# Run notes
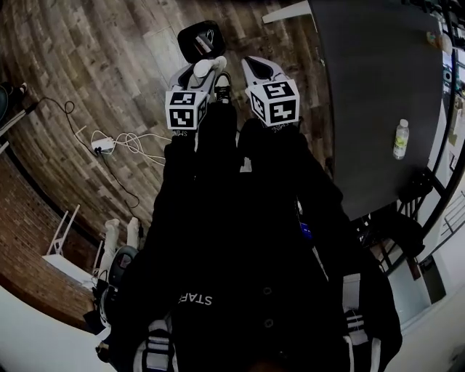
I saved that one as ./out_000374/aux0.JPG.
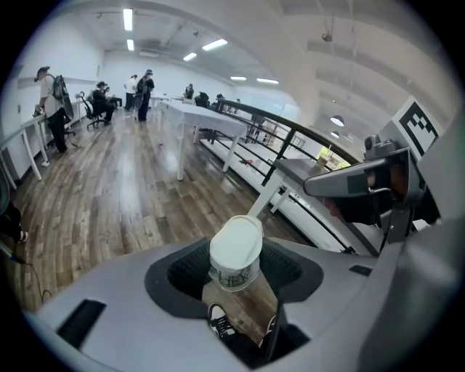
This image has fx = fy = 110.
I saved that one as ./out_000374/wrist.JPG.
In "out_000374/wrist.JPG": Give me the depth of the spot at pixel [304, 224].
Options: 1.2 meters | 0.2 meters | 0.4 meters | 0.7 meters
1.2 meters
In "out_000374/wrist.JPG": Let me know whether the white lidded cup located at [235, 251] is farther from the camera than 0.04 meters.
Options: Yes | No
Yes
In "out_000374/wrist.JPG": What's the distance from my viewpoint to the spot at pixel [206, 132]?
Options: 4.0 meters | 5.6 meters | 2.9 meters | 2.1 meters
2.9 meters
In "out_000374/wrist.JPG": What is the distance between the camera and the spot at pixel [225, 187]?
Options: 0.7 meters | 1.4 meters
1.4 meters
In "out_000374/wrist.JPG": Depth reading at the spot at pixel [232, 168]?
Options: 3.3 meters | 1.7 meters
1.7 meters
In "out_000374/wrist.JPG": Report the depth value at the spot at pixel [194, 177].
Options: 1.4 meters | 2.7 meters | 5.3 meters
1.4 meters
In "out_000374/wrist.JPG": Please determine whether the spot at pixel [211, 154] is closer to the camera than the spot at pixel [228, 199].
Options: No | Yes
No
